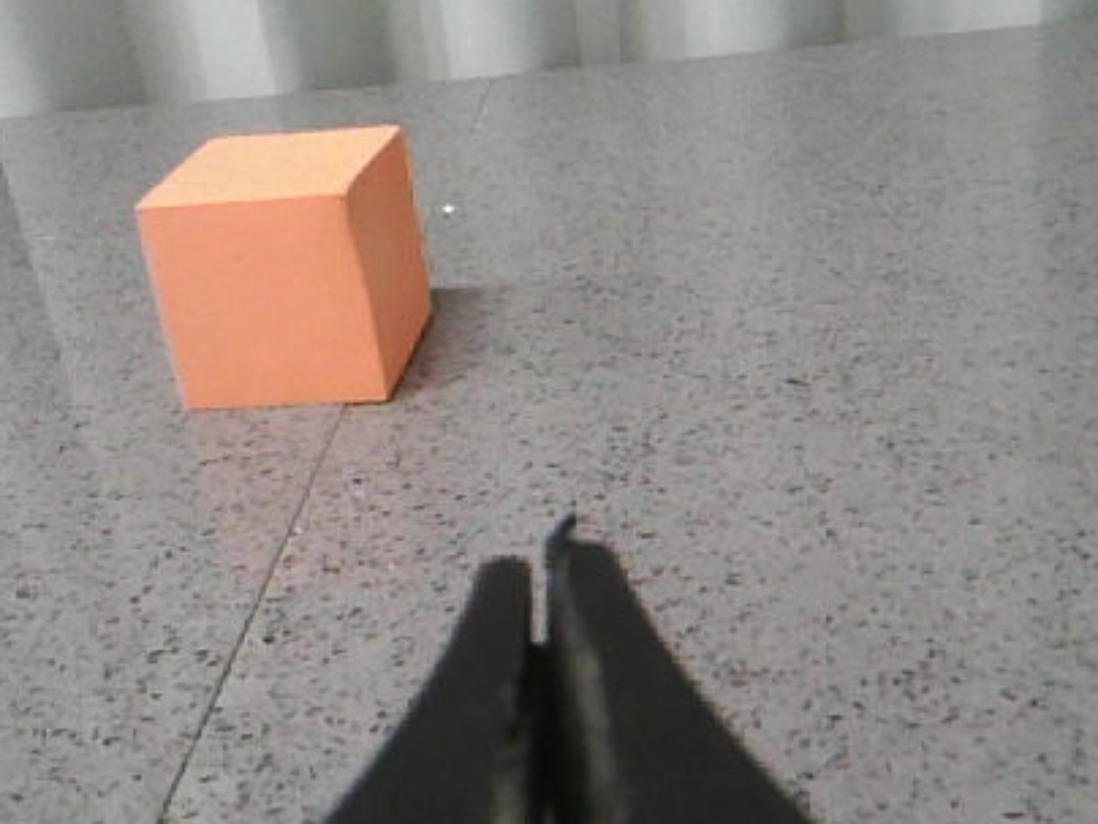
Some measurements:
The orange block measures 8.5 cm across.
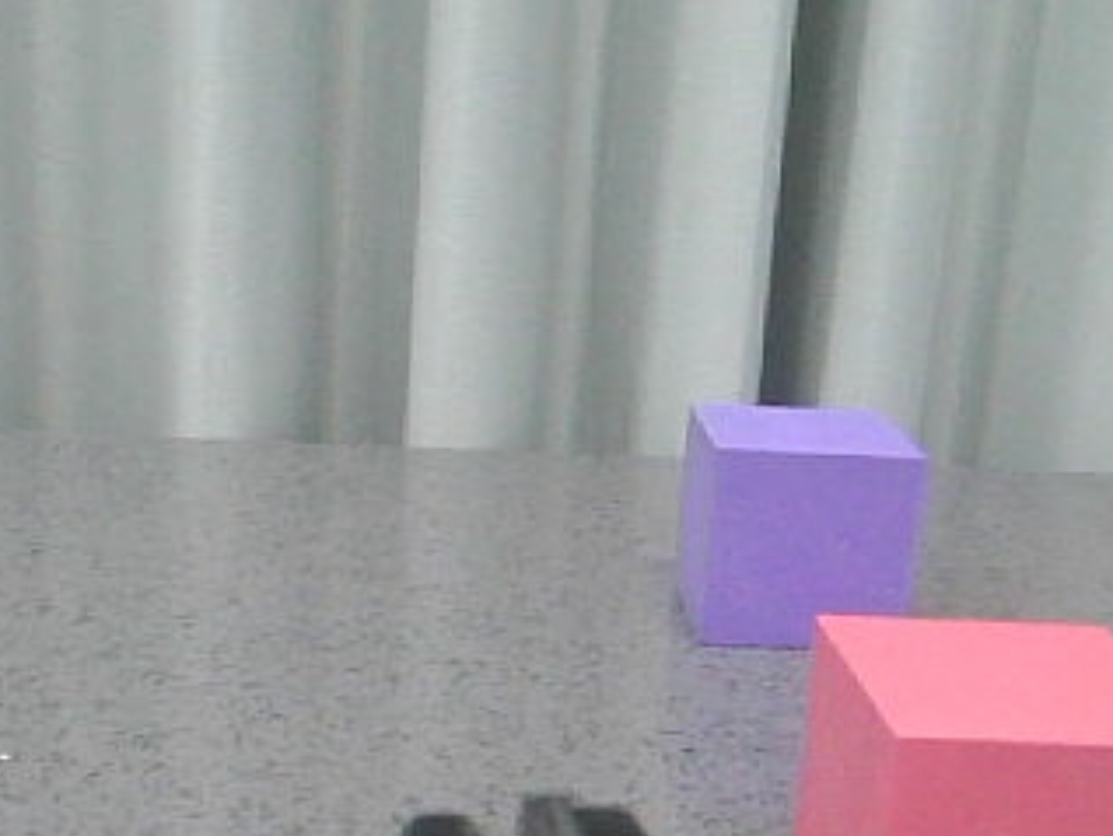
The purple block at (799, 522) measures 7.2 cm across.
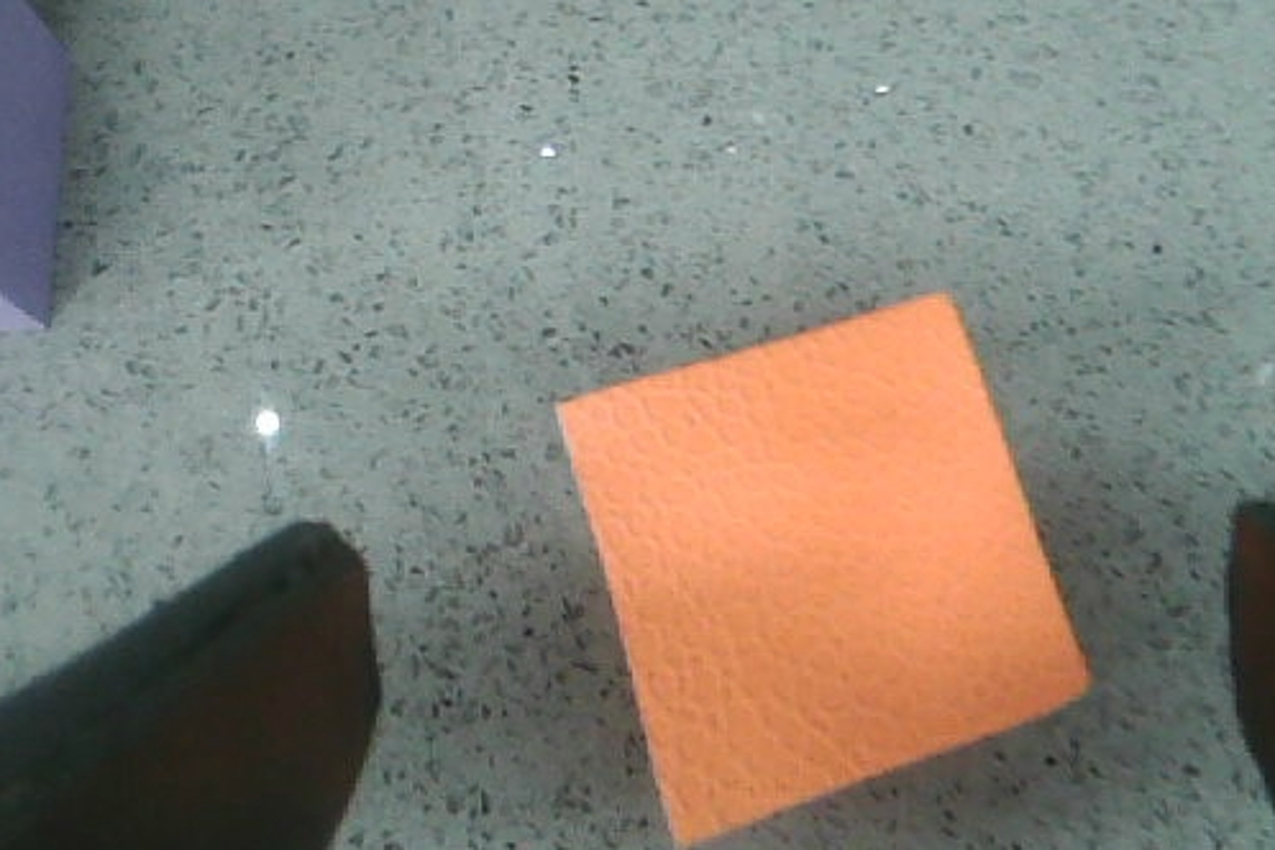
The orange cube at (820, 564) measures 5.7 cm across.
